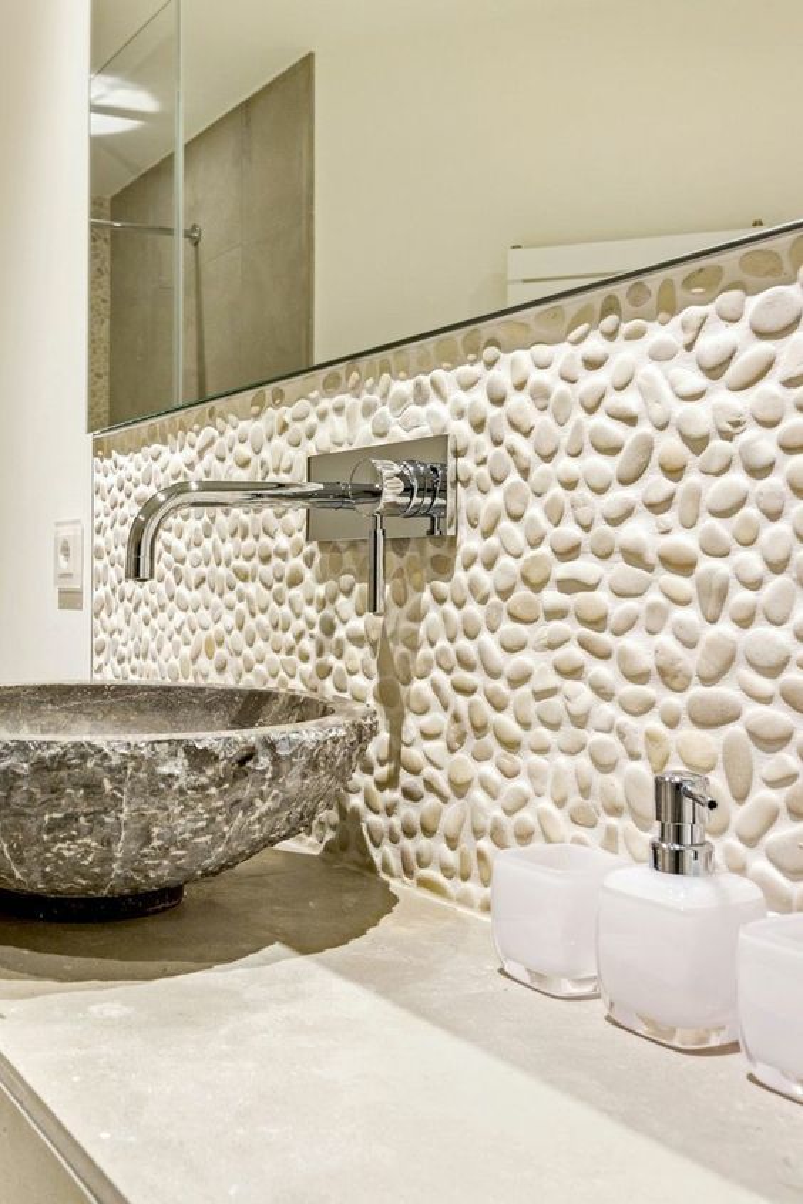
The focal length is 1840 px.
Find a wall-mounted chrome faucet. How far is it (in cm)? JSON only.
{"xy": [350, 497], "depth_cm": 144.4}
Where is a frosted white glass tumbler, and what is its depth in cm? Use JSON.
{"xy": [550, 915], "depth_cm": 122.4}
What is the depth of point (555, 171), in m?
1.349
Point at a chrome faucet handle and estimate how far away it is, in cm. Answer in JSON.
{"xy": [395, 503], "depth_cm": 141.4}
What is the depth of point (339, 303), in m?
1.562
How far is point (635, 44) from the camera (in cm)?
129.1
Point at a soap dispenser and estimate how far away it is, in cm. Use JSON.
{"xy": [674, 928], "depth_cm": 113.3}
